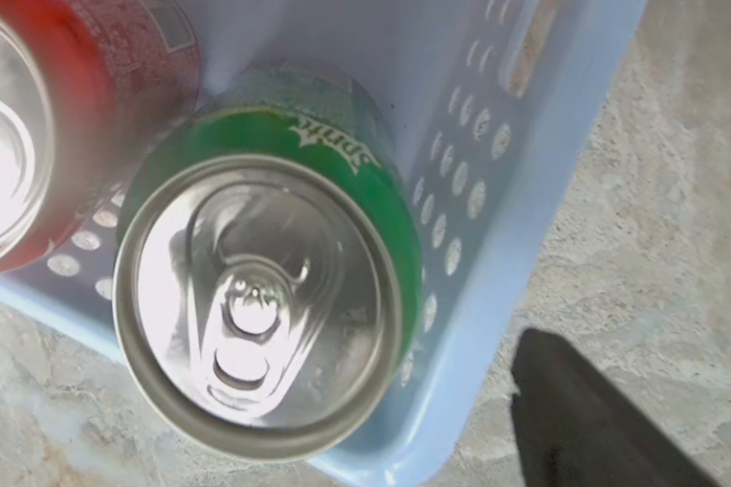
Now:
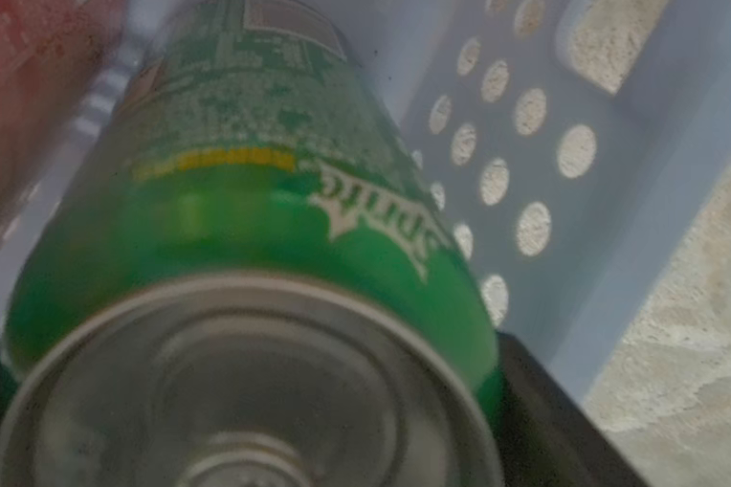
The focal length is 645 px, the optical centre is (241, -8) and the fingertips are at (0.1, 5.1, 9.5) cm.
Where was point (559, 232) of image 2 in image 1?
[488, 198]
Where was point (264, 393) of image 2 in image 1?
[267, 234]
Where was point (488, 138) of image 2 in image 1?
[459, 150]
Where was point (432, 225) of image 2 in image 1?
[368, 153]
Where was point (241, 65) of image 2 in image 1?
[269, 83]
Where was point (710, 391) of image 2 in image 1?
[729, 431]
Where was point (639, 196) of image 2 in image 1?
[523, 157]
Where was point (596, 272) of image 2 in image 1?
[499, 213]
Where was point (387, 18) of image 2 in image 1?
[406, 80]
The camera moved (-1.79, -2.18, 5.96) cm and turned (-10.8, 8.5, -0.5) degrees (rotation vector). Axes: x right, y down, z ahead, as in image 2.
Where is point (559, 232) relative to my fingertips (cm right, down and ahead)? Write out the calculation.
In image 1: (488, 198)
Lens distortion: small
With the camera's turn undone = (488, 198) rotated by (10.8, -8.5, 0.5) degrees = (375, 66)
Parallax in x = 375 - 559 = -184 px
Pixels from centre = 375 - 241 = 134 px
Depth = (focal length * move right - pixels from centre * move ahead) / parallax = (645 * (-1.79) - 134 * 5.96) / (-184) = (-1154.55 - 798.64) / (-184) = -1953.19 / (-184) = 10.6 cm
Right of the camera ~ 5.2 cm
Down from the camera ~ 3.7 cm
From the fingertips = (right, down, depth) - fingertips = (5.2, 3.7, 10.6) - (0.1, 5.1, 9.5) = (5.1, -1.4, 1.1) cm
If I closed now, would that point be between the fingertips? no
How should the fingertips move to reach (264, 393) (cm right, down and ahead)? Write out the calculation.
In image 1: (267, 234)
Lens distortion: small
With the camera's turn undone = (267, 234) rotated by (10.8, -8.5, 0.5) degrees = (170, 103)
Parallax in y = 103 - 393 = -290 px
Pixels from centre = 103 - (-8) = 111 px
Depth = (focal length * move down - pixels from centre * move ahead) / parallax = (645 * (-2.18) - 111 * 5.96) / (-290) = (-1406.1 - 661.56) / (-290) = -2067.66 / (-290) = 7.1 cm
Right of the camera ~ 0.3 cm
Down from the camera ~ 4.1 cm
From the fingertips = (right, down, depth) - fingertips = (0.3, 4.1, 7.1) - (0.1, 5.1, 9.5) = (0.2, -1.0, -2.4) cm
If I closed now, would that point be between the fingertips? no
